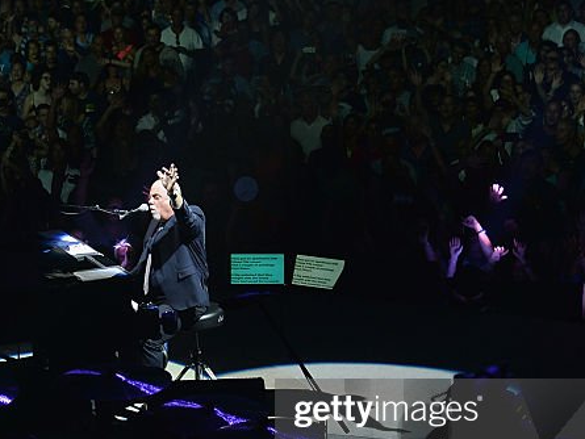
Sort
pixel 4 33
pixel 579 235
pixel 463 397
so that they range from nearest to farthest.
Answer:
pixel 463 397 < pixel 579 235 < pixel 4 33

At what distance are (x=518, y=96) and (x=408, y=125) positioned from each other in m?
1.11

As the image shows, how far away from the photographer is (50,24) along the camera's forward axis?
1290 cm

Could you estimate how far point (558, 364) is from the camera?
30.8ft

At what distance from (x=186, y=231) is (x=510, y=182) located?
3532 mm

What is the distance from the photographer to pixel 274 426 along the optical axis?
5.51 m

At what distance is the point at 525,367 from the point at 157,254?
294 centimetres

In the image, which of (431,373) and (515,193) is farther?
(515,193)

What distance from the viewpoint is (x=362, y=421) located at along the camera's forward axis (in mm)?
8001

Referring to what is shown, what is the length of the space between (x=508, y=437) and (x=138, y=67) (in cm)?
941

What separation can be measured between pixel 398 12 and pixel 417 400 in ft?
20.4

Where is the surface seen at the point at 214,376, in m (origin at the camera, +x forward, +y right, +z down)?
(9.53, -0.61, 1.24)

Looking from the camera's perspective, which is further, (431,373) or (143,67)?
(143,67)

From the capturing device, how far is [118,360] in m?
8.73

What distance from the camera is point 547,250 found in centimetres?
1098

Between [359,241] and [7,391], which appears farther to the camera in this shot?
[359,241]

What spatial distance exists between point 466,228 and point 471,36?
288 cm

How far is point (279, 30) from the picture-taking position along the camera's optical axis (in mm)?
13117

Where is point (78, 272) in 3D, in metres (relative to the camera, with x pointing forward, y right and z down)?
(8.82, -1.57, 0.39)

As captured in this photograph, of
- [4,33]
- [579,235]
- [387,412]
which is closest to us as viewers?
[387,412]

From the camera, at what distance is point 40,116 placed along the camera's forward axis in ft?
39.0

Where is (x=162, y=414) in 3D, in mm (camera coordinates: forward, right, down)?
(5537, -595, 898)

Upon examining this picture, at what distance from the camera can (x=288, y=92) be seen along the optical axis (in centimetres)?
1269
